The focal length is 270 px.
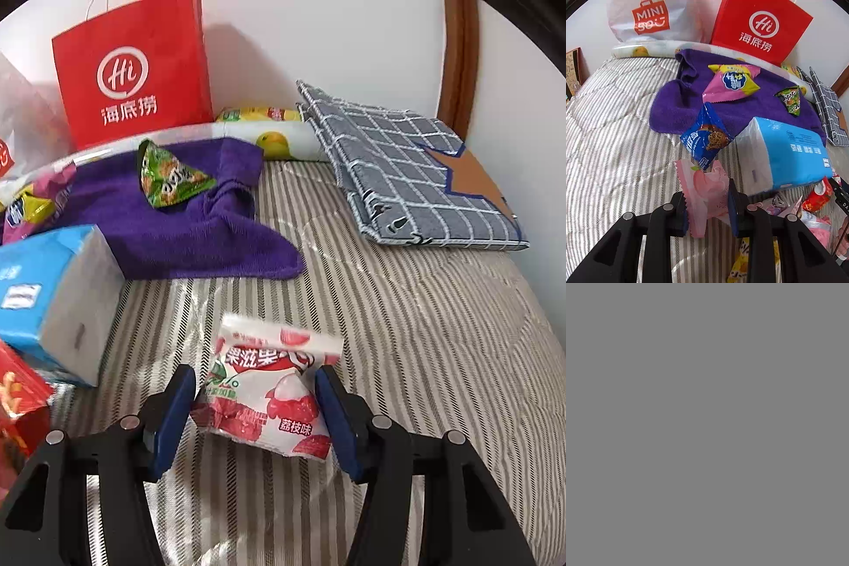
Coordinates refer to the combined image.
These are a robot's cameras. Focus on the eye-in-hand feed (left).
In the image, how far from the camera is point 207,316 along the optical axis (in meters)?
0.158

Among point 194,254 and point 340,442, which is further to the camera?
point 194,254

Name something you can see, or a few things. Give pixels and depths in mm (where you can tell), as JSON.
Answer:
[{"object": "red paper bag", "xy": [133, 74]}, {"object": "lychee-flavour pouch", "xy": [272, 391], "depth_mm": 97}]

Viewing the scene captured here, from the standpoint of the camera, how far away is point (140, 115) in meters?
0.294

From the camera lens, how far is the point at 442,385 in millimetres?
133

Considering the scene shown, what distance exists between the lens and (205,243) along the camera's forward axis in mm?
161

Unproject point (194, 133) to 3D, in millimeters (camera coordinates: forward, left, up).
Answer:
(294, 107, 196)

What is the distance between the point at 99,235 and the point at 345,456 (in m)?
0.168

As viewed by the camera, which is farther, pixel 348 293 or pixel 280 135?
pixel 280 135

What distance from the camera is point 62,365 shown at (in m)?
0.090

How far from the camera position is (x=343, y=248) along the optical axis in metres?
0.212

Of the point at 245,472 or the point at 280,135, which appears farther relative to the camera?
the point at 280,135

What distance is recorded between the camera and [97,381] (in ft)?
0.387

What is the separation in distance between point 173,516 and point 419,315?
0.189 m

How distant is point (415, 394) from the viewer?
0.130m

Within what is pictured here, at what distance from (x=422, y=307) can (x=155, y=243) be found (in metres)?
0.187

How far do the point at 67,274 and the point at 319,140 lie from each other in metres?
0.321

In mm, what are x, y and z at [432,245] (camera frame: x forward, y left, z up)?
(214, -135, 35)
